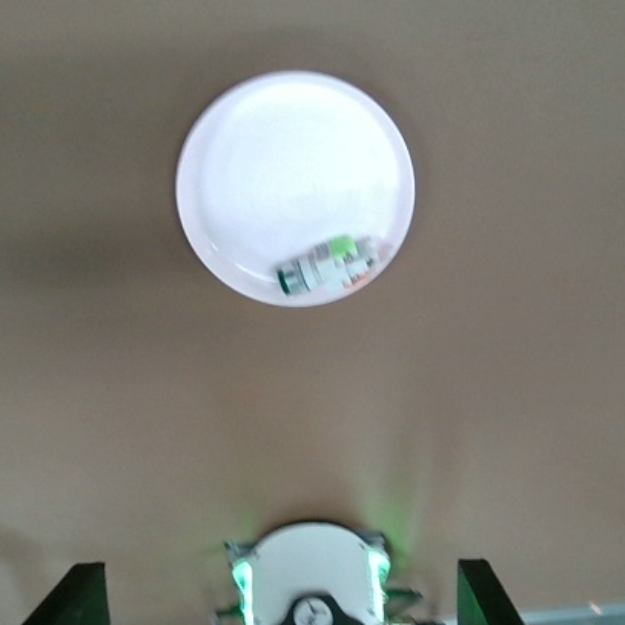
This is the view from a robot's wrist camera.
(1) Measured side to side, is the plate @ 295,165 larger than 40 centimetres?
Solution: no
